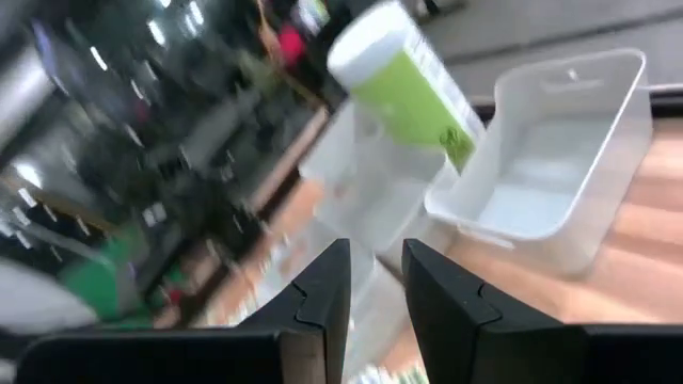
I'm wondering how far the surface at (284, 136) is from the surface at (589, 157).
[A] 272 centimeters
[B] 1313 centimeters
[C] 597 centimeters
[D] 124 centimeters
[A]
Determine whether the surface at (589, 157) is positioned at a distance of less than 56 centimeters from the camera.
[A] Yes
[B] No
[A]
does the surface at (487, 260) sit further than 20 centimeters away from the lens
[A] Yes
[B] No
[A]
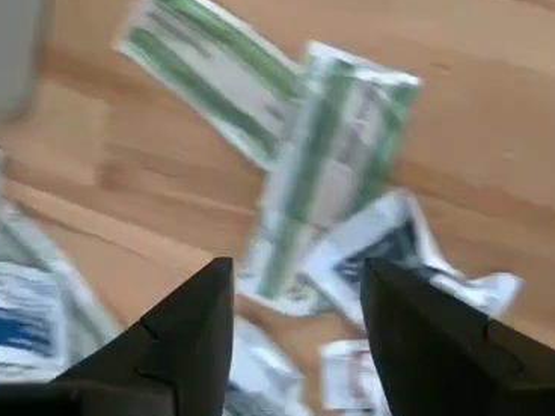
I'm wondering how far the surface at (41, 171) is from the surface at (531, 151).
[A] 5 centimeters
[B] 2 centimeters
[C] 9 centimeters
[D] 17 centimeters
[D]
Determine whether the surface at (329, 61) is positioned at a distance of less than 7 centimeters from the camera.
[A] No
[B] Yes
[A]
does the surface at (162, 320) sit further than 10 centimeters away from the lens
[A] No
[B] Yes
[A]
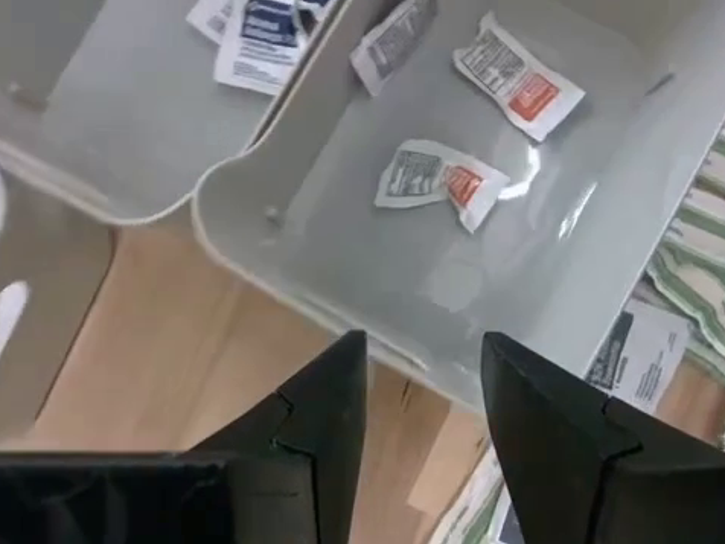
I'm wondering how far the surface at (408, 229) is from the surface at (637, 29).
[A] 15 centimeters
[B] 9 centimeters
[A]
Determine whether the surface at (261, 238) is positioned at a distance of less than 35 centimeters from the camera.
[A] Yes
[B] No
[A]
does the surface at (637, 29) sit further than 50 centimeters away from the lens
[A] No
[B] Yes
[A]
